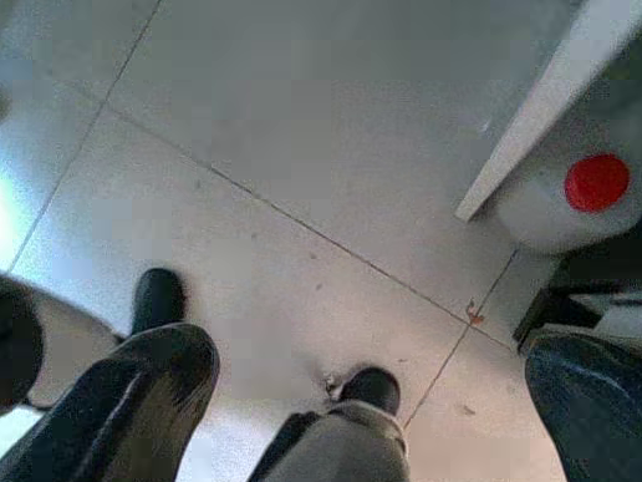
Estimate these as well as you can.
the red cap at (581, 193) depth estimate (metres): 0.443
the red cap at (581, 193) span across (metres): 0.056
